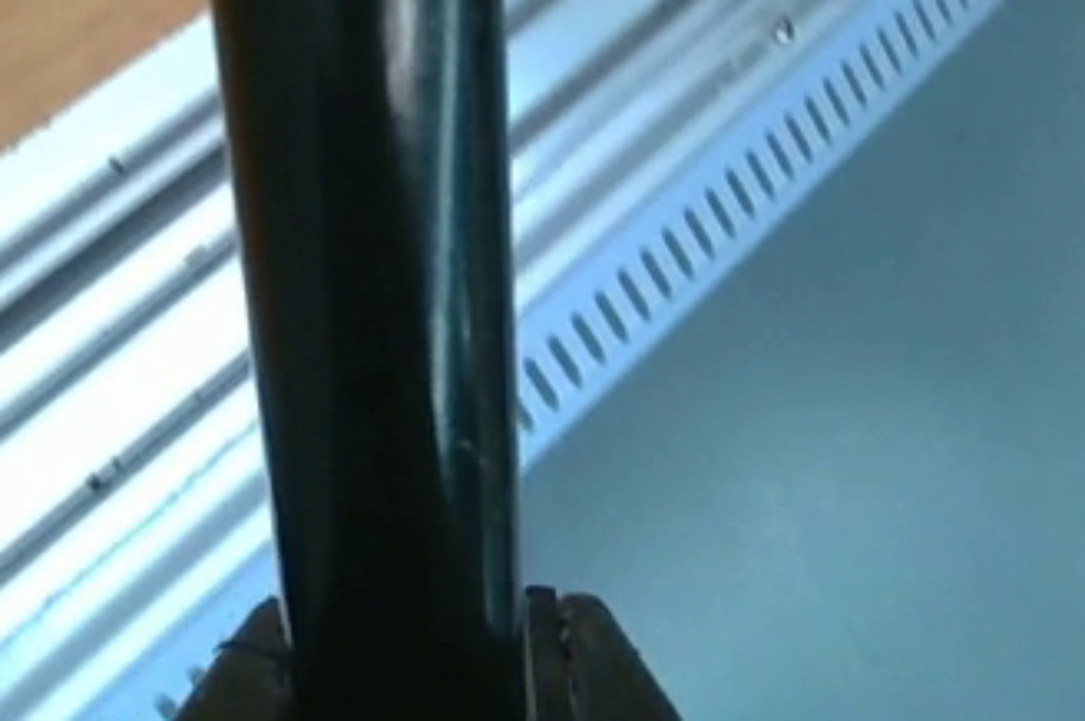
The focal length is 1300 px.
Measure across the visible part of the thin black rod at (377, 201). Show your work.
Physical span ≈ 1.4 cm
Edge pixels: (240, 215), (507, 188)
Span in the image = sqrt((507 - 240)^2 + (215 - 188)^2) = 268 px
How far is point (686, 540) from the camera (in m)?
0.43
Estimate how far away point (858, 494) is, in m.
0.47
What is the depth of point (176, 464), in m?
0.35
